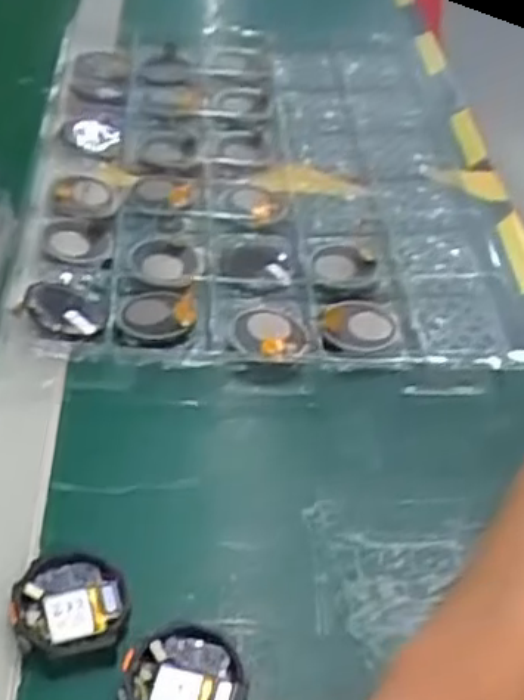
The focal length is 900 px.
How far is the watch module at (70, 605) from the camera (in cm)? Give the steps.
Endpoints: (10, 607), (130, 607)
Actual span ≈ 5.1 cm
Span in the image = 130 − 10 = 120 px
Distance = focal length × actual span / span in the image = 900 × 5.1 / 120 = 38.2 cm
